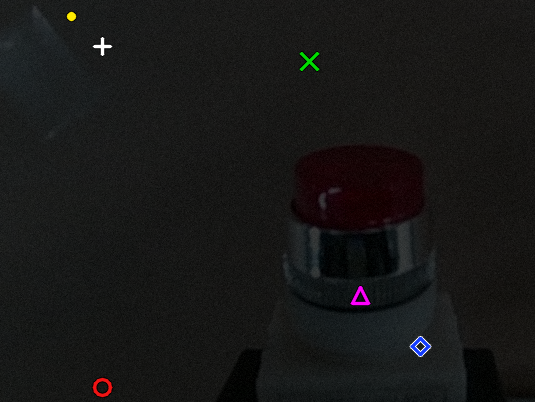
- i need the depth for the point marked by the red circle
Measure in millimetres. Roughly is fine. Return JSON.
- {"estimate_mm": 252}
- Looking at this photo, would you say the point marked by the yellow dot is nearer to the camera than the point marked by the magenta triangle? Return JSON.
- {"estimate": false}
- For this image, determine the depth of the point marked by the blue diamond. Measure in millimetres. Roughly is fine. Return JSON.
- {"estimate_mm": 141}
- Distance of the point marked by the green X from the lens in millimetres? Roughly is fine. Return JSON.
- {"estimate_mm": 197}
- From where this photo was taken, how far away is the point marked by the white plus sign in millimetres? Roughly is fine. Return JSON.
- {"estimate_mm": 206}
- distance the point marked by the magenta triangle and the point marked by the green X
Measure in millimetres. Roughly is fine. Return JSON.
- {"estimate_mm": 83}
